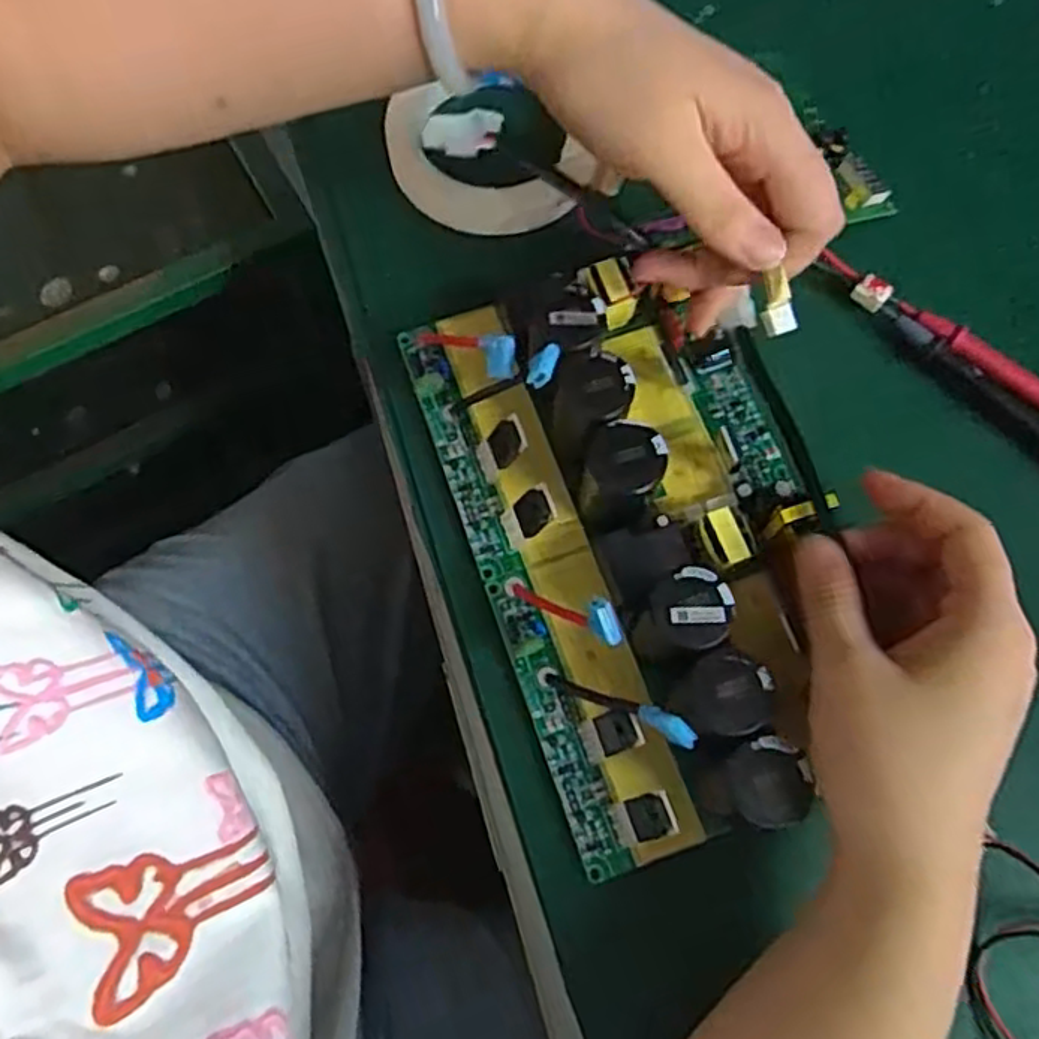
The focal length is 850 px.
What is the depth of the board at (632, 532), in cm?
33.3
